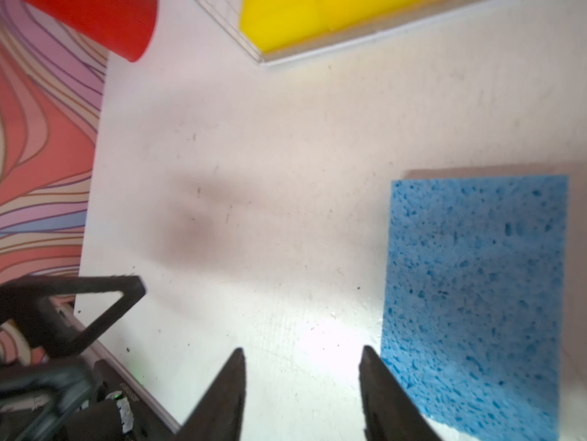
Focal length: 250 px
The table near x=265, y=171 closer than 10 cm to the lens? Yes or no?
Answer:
no
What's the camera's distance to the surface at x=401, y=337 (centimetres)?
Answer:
14.4
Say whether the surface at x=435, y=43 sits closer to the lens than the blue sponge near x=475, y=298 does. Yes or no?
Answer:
no
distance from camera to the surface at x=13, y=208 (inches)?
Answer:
17.2
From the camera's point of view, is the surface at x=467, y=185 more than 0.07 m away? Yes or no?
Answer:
yes
